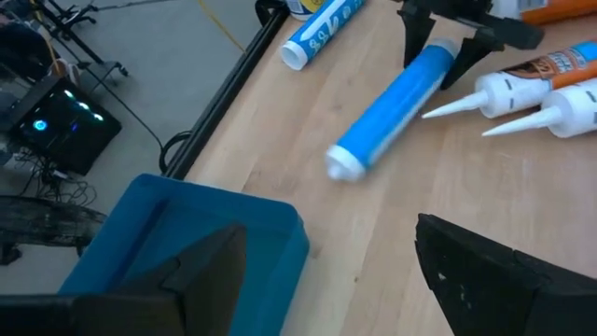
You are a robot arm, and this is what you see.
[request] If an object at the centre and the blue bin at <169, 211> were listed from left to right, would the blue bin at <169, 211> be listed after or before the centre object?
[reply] Before.
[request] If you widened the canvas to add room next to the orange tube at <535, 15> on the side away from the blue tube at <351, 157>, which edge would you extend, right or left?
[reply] Right.
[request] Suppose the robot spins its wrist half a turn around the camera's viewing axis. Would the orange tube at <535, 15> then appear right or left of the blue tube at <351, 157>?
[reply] Left.
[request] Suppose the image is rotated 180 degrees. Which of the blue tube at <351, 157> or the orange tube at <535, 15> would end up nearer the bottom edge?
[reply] The orange tube.
